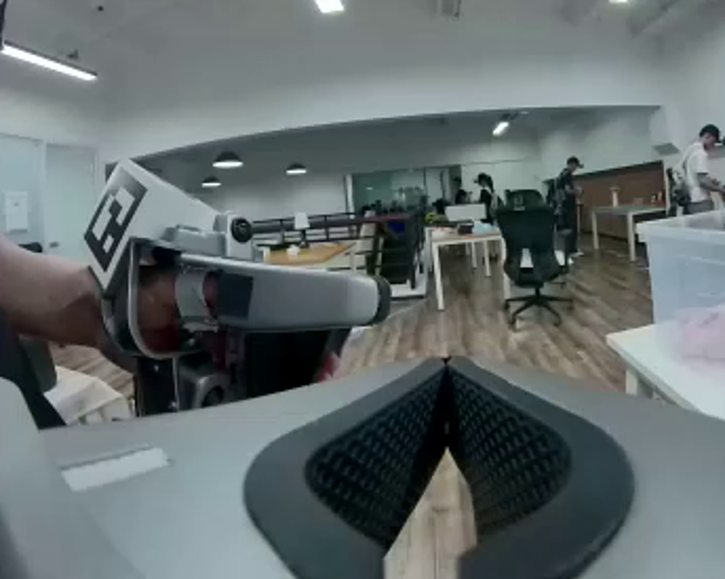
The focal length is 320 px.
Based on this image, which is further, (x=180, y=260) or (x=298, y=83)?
(x=298, y=83)

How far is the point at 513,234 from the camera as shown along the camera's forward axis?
7.586ft

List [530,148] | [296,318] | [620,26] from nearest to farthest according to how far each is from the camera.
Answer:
[296,318] < [620,26] < [530,148]

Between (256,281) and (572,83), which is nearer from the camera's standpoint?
(256,281)

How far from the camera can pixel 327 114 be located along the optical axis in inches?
128.09

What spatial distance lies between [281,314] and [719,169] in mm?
4353

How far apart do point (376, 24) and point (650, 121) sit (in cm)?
385.6

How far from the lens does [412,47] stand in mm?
2851

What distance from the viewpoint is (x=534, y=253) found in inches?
90.58

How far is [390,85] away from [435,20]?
3.219ft

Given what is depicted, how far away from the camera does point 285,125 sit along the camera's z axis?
3.38m

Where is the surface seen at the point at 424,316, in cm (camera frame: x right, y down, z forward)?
(59.3, 27.9, 315.3)

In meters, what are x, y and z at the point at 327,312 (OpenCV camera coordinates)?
(-0.016, 0.011, 0.158)

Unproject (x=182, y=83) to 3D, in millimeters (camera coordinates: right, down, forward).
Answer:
(-2503, -2431, 3483)

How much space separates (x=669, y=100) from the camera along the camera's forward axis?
7.366 ft

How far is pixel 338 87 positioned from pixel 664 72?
4.22 metres

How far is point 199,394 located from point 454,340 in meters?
2.56

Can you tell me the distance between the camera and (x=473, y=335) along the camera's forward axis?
2.57 meters

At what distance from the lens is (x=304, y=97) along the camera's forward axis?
10.667 feet

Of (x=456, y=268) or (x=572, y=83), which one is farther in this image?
(x=456, y=268)

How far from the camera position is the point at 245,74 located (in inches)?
129.92

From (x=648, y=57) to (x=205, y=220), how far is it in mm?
4854

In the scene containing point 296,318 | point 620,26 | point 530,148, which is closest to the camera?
point 296,318
